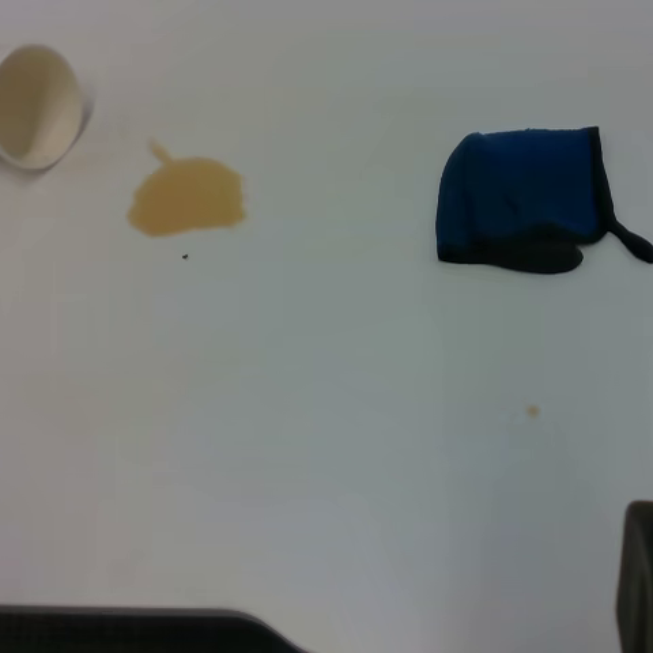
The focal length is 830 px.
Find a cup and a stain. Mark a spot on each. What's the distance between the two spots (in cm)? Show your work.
Cup: pixel (30, 98), depth ≈ 62.7 cm
Stain: pixel (193, 193), depth ≈ 61.7 cm
Difference across the image ≈ 14.4 cm
Depth difference = 62.7 - 61.7 = 1.0 cm
Straight-line distance = √(difference across the image² + depth difference²) = √(14.4² + 1.0²) = 14.4 cm
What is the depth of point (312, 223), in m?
0.599
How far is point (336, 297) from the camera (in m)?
0.565
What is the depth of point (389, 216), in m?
0.600
